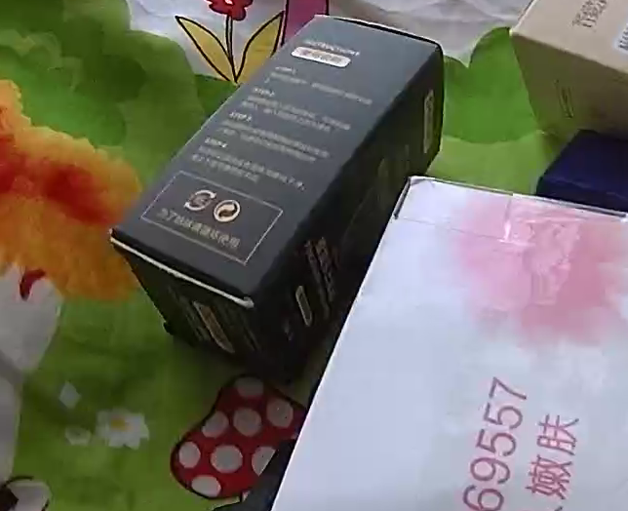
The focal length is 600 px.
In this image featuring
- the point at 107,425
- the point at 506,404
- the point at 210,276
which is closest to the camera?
the point at 506,404

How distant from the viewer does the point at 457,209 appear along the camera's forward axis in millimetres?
115

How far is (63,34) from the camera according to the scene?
0.16 meters

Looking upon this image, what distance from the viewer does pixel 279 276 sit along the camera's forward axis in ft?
0.37

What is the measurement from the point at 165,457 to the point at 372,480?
0.07m

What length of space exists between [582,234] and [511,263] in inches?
0.62

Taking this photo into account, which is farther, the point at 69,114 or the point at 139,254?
the point at 69,114

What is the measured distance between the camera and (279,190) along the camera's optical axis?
4.85 inches

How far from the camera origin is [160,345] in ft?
0.48

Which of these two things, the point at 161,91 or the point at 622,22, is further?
the point at 161,91

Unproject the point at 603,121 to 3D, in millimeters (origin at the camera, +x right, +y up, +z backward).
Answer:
(73, 36, -141)

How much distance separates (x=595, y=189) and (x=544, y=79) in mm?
37

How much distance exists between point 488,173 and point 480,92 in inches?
1.39

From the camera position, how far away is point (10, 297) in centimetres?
12.2

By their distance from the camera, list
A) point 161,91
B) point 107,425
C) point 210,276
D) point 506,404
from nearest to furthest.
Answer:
point 506,404 → point 210,276 → point 107,425 → point 161,91

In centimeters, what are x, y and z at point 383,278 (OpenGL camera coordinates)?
(1.3, -0.4, -10.9)

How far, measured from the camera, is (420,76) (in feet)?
0.46

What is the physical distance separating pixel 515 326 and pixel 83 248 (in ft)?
0.33

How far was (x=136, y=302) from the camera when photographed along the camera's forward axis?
0.15 meters

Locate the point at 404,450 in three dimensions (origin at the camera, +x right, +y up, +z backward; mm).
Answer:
(13, -29, -87)

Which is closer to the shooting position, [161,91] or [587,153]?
[587,153]

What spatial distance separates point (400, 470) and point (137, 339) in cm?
8.2

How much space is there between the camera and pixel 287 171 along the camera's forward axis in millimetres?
126
